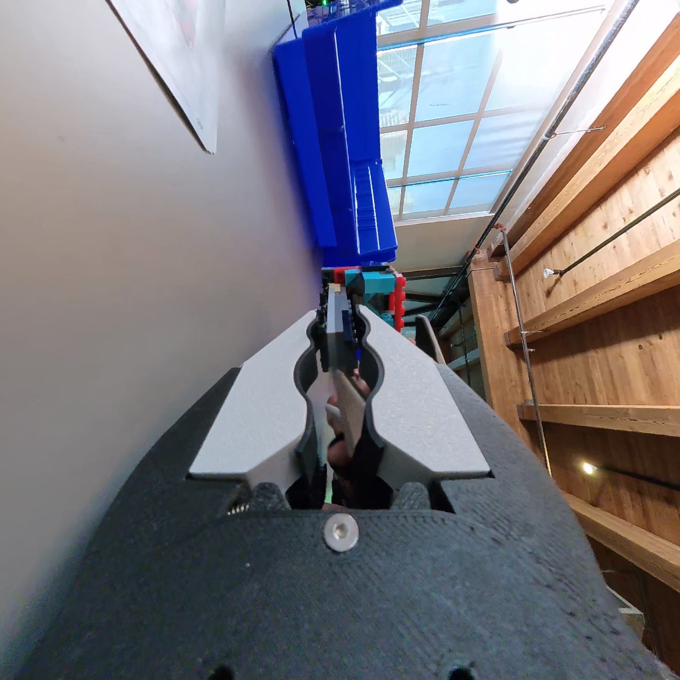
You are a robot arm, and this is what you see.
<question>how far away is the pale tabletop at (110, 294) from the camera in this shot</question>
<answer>approximately 71 mm</answer>
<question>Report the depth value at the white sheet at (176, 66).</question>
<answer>approximately 104 mm</answer>
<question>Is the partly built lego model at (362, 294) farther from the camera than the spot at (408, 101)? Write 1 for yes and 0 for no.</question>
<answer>0</answer>
